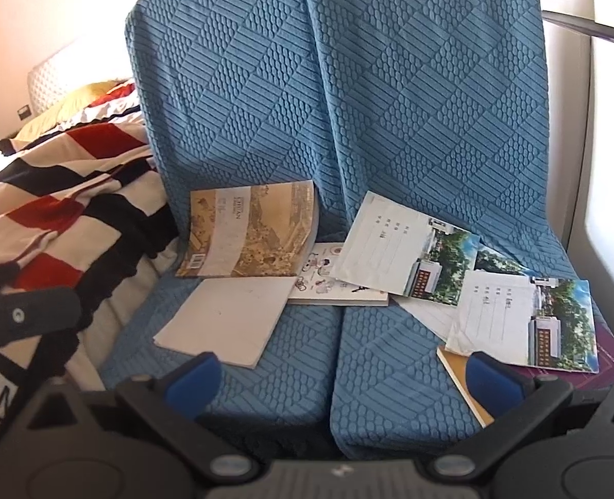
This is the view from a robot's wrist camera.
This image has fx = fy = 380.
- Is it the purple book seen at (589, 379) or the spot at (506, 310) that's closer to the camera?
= purple book seen at (589, 379)
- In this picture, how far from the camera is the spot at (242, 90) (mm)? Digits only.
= 570
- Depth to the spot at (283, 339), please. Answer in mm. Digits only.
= 501
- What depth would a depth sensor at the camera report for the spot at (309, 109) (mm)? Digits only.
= 565
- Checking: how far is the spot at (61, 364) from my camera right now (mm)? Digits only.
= 473
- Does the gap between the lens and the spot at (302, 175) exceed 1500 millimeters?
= No
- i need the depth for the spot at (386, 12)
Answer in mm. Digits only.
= 467
